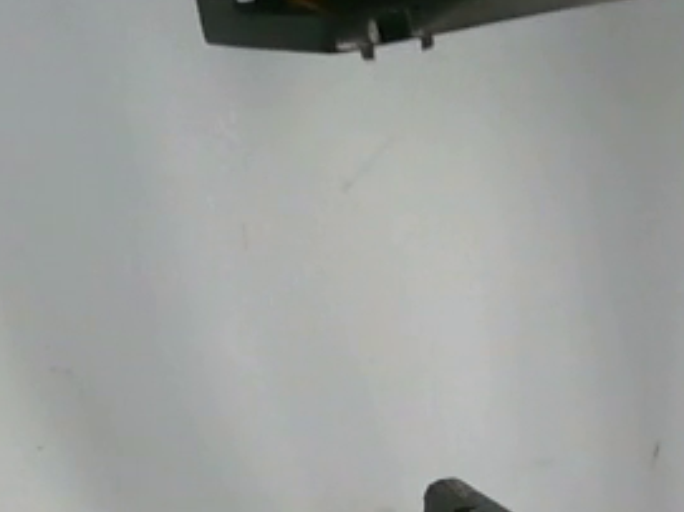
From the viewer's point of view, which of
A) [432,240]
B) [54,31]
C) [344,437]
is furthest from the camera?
[344,437]

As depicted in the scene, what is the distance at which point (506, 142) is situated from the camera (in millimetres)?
344

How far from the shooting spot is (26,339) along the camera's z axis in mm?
368

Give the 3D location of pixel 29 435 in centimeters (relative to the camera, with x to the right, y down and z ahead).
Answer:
(-12.6, 7.2, 38.2)

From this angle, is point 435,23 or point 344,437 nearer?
point 435,23

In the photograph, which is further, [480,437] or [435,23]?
[480,437]

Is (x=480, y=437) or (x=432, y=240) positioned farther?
(x=480, y=437)

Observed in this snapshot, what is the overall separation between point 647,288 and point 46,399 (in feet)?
0.74

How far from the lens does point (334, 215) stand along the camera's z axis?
0.35 meters

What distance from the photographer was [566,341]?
37.0 cm

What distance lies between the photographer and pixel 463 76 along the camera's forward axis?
336 millimetres

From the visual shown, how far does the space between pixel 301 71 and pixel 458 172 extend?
0.06 m

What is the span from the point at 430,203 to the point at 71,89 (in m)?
0.13

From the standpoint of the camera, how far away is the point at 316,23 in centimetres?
25.8

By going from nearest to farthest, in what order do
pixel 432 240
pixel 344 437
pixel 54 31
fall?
pixel 54 31, pixel 432 240, pixel 344 437

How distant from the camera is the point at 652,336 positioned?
36.9cm

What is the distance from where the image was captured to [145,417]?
1.246 ft

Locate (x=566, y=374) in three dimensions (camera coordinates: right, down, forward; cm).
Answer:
(8.2, 4.5, 37.5)

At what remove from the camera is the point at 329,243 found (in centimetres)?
35.5

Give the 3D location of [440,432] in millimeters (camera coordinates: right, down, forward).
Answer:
(37, 68, 383)

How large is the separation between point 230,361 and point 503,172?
119 mm

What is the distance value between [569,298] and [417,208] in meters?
0.06

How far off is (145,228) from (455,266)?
111mm
